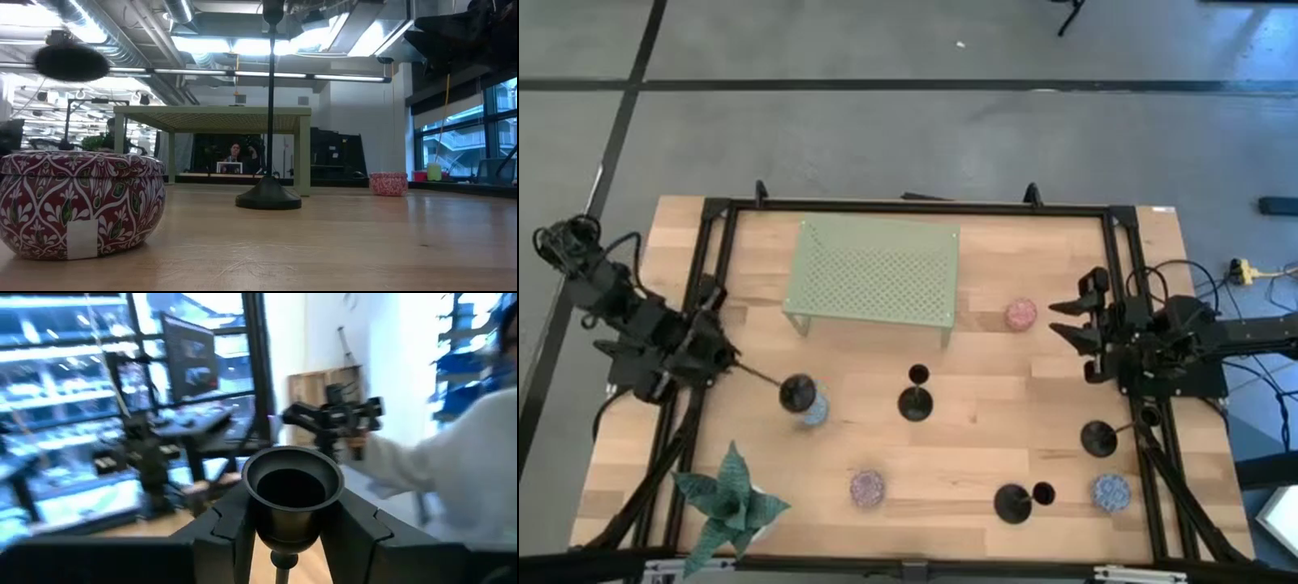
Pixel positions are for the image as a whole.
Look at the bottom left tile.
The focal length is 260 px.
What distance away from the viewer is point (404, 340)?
342.1 cm

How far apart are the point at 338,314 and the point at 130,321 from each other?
2770mm

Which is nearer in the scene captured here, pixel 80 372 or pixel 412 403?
pixel 80 372

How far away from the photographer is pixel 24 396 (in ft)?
9.472

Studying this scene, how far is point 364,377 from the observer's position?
383.0cm

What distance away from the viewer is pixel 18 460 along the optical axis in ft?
6.086

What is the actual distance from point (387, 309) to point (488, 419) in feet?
11.131

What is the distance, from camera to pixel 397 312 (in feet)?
11.046

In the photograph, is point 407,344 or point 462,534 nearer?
point 462,534

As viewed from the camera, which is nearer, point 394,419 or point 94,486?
point 94,486

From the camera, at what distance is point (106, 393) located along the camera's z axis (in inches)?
125.48

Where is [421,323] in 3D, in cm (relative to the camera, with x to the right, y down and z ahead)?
(202.6, -148.6, 326.9)

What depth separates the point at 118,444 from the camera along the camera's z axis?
24.21 inches

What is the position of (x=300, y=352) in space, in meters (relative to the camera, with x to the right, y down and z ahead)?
(0.573, -1.268, 3.739)

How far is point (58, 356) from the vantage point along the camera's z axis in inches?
115.17

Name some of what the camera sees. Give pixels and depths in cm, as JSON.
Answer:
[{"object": "candlestick holder", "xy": [290, 495], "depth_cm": 10.4}]

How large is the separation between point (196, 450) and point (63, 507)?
2.274 m

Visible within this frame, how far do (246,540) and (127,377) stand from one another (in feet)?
4.545
